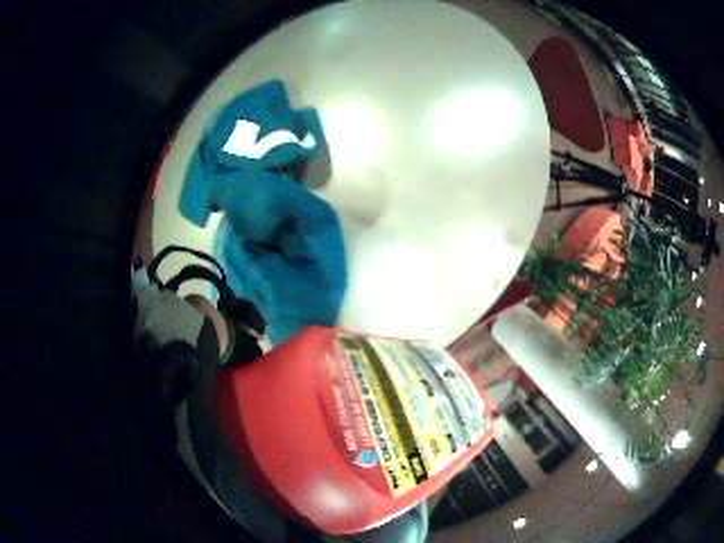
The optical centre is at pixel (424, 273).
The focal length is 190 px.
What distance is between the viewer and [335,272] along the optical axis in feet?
0.836
